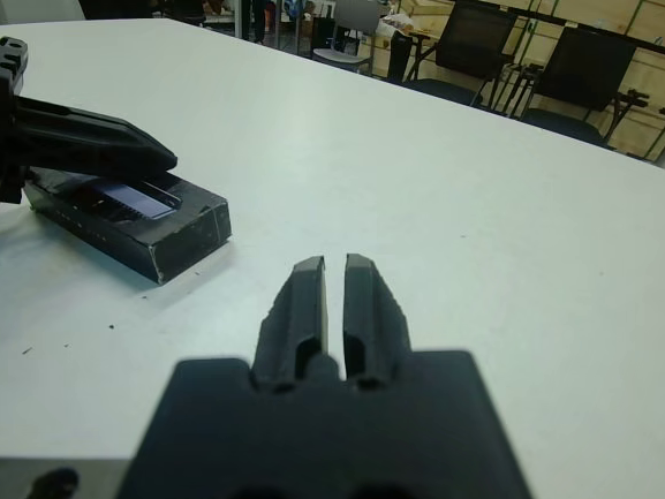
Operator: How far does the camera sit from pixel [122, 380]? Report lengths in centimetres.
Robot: 13.3 centimeters
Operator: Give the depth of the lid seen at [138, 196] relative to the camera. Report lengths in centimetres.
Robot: 19.4 centimeters
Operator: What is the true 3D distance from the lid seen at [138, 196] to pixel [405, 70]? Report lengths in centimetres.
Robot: 248.8 centimeters
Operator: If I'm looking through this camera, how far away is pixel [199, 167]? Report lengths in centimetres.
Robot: 28.7 centimeters
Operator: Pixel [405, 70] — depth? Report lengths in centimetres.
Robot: 233.2 centimeters
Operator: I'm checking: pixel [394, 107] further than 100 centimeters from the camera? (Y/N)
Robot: N
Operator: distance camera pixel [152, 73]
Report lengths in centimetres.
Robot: 47.7 centimeters
